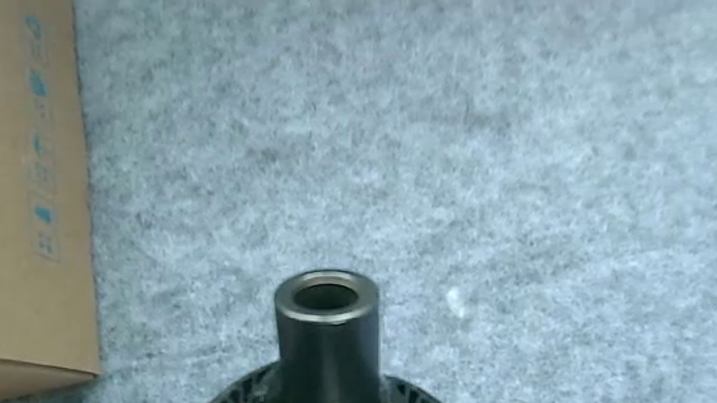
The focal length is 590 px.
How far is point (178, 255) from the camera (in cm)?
19.3
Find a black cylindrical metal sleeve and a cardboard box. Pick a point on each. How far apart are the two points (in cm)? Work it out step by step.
Black cylindrical metal sleeve: pixel (327, 296), depth ~ 11.3 cm
Cardboard box: pixel (13, 274), depth ~ 15.7 cm
Difference in the image plane ~ 8.6 cm
Depth difference = 15.7 - 11.3 = 4.4 cm
Total distance = sqrt(difference in the image plane**2 + depth difference**2) = sqrt(8.6**2 + 4.4**2) = 9.7 cm
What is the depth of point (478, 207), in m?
0.184
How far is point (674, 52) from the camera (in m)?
0.188
